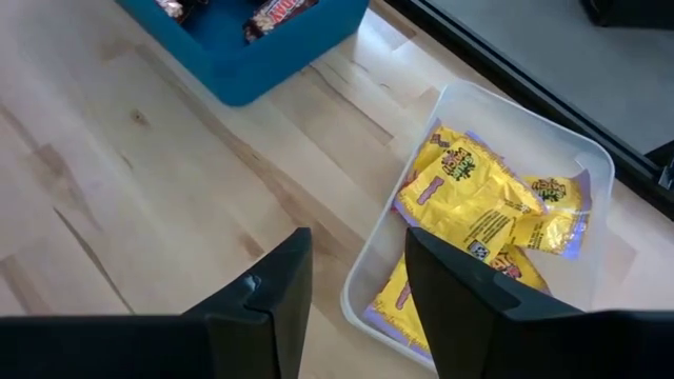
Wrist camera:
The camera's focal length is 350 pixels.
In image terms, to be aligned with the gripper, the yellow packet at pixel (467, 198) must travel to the left.
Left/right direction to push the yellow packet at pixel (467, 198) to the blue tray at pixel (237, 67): left.
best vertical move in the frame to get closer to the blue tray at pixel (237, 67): up
